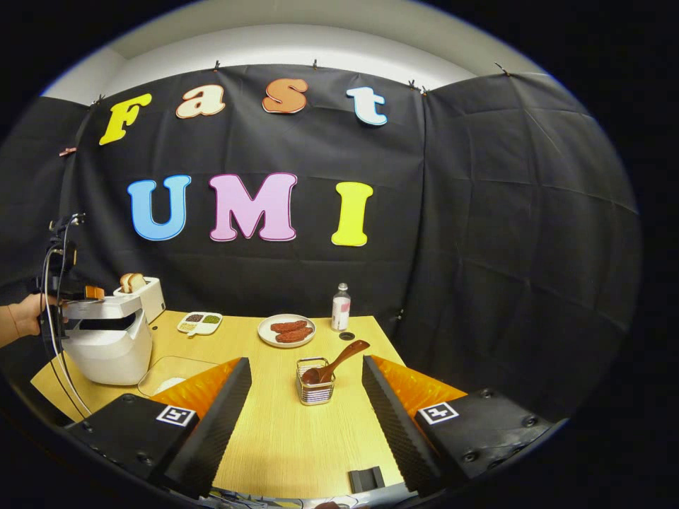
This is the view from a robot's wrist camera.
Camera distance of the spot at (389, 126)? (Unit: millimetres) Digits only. 914
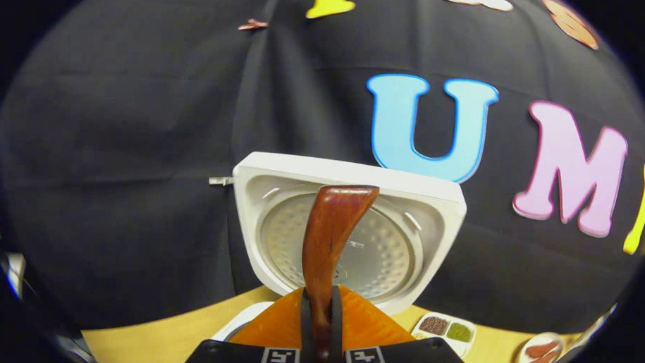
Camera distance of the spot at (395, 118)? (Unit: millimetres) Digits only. 544
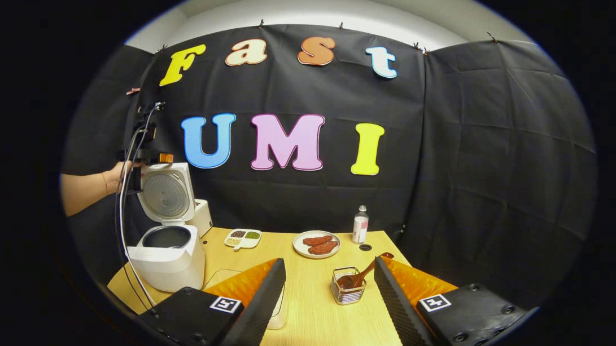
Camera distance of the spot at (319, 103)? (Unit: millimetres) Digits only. 839
